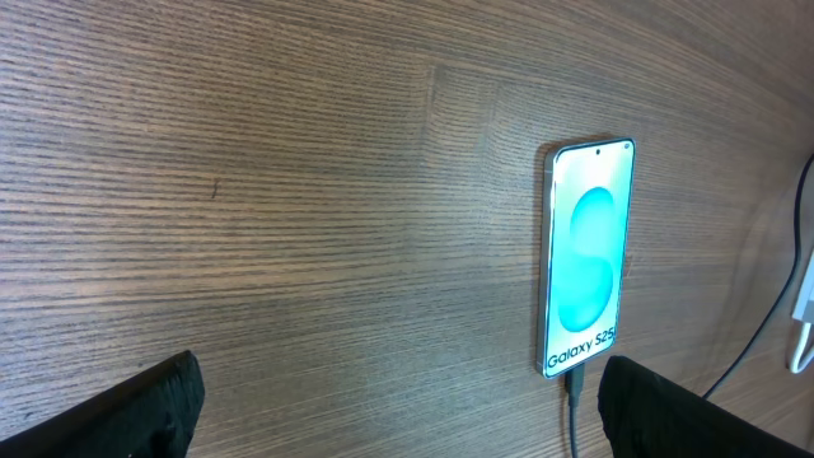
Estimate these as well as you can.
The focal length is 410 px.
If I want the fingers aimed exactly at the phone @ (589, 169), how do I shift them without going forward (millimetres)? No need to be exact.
Just 103 mm right and 1 mm up.

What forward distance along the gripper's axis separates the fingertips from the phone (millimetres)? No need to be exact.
About 152 mm, forward only.

